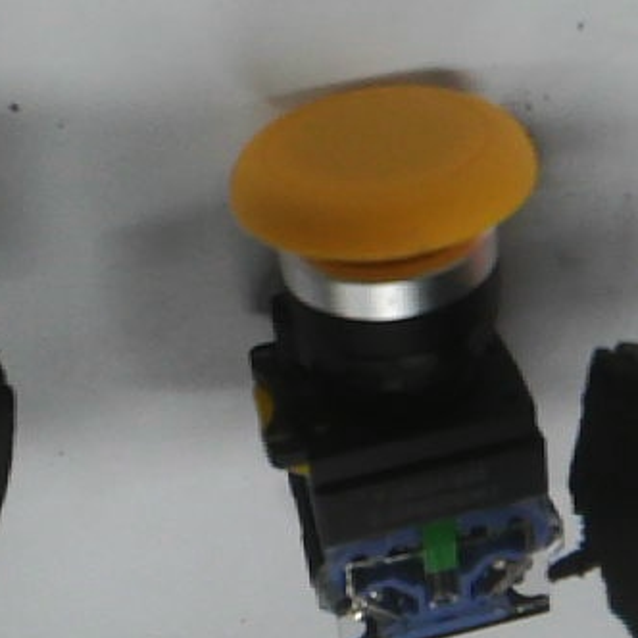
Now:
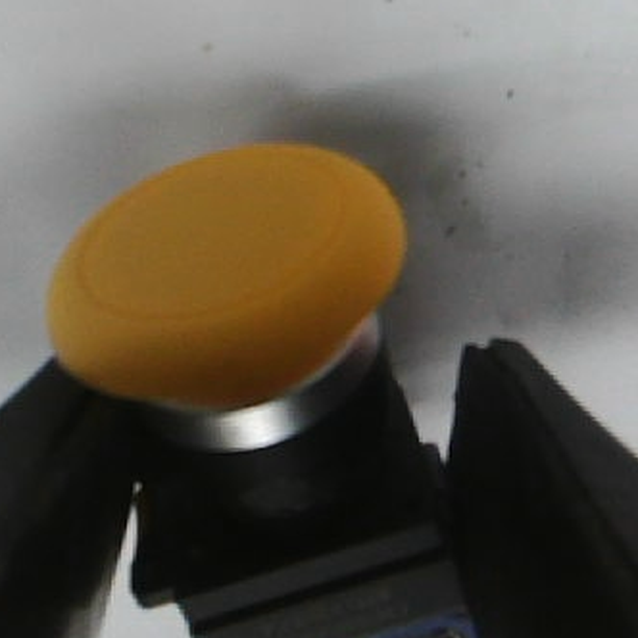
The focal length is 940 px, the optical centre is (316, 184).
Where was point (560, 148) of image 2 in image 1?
[626, 86]
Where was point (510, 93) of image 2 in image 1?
[580, 26]
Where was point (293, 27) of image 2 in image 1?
out of view
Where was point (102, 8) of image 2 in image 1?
out of view
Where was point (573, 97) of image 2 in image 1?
out of view
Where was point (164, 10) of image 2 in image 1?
out of view
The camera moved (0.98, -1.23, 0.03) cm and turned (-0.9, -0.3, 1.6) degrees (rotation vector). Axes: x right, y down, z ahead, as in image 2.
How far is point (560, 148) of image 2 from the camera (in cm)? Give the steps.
Same point in image 1: (626, 86)
Lens distortion: small
With the camera's turn undone = (626, 86) rotated by (0.9, 0.3, -1.6) degrees = (629, 62)
Parallax in y = 62 - 148 = -86 px
Pixels from centre = 62 - 184 = -122 px
Depth = (focal length * move down - pixels from centre * move ahead) / parallax = (940 * (-1.23) - (-122) * 0.03) / (-86) = (-1156.2 - (-3.66)) / (-86) = -1152.54 / (-86) = 13.4 cm
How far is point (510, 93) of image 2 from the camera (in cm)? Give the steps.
Same point in image 1: (580, 26)
Lens distortion: small
With the camera's turn undone = (580, 26) rotated by (0.9, 0.3, -1.6) degrees = (581, 3)
Parallax in y = 3 - 93 = -90 px
Pixels from centre = 3 - 184 = -181 px
Depth = (focal length * move down - pixels from centre * move ahead) / parallax = (940 * (-1.23) - (-181) * 0.03) / (-90) = (-1156.2 - (-5.43)) / (-90) = -1150.77 / (-90) = 12.8 cm
